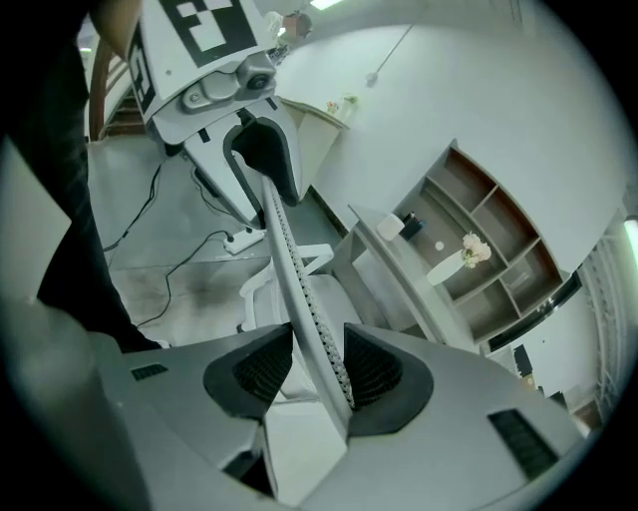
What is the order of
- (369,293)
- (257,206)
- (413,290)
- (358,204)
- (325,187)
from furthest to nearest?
(325,187), (358,204), (369,293), (413,290), (257,206)

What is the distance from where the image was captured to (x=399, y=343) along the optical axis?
71 mm

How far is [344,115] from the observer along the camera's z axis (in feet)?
3.524

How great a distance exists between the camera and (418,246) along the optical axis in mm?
840

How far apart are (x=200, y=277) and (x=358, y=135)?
1522 millimetres

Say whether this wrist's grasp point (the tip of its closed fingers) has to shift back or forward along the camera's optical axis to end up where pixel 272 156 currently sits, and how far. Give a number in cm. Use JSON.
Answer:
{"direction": "forward", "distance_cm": 3.2}

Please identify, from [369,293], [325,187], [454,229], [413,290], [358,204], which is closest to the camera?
[413,290]

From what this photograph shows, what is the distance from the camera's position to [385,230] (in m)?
0.591

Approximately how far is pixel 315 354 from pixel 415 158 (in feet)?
3.778

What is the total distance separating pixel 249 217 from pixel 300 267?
0.062m

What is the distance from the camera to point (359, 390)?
0.254 ft

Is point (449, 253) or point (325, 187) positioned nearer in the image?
point (449, 253)

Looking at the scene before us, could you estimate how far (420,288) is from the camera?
50.1 cm

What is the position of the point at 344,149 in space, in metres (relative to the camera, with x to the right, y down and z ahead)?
(0.226, -0.931, 1.192)

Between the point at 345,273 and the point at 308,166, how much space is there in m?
0.891

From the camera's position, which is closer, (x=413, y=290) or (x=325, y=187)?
(x=413, y=290)

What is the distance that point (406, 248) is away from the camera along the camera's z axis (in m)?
0.702

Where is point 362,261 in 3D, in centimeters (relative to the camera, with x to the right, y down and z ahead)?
(32.1, 7.1, 109.6)

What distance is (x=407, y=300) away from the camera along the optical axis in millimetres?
533

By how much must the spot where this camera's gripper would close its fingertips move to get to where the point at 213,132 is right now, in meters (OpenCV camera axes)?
(-0.068, -0.139, -0.030)

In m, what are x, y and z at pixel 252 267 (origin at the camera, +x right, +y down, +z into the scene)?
(-0.370, 0.086, 0.791)

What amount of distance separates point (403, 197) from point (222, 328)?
53.13 inches

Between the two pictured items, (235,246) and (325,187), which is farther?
(325,187)

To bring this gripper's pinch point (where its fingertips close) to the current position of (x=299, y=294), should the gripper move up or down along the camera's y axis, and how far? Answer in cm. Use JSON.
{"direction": "up", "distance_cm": 2.1}

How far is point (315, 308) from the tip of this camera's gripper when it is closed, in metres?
0.012

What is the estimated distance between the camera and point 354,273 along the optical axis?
104.3cm

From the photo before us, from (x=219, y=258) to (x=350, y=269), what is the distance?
0.812 m
